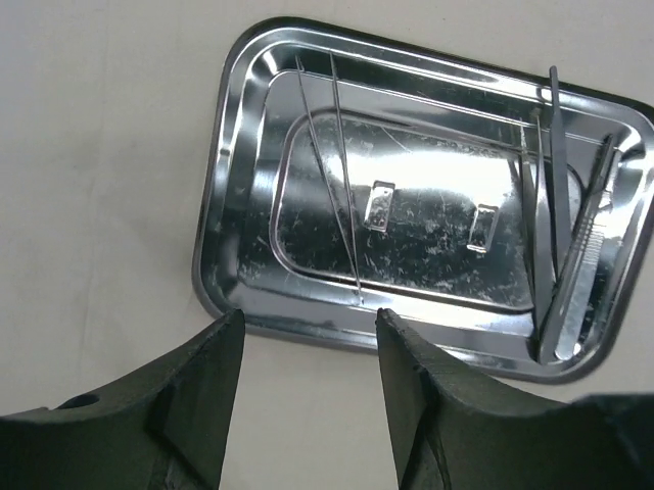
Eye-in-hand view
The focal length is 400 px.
The spot at pixel (340,441) — depth? Use centimetres. Just the number.
Answer: 24.3
Which of the two, the spot at pixel (415,132) or the spot at pixel (125,446), is further from the camera?
Answer: spot at pixel (415,132)
What's the depth of the spot at pixel (332,221) in this frame? Use centimetres. Just the number.
Answer: 21.8
Can you tell how far the spot at pixel (357,408) is from the camera? Use centimetres. Just the number.
Answer: 24.0
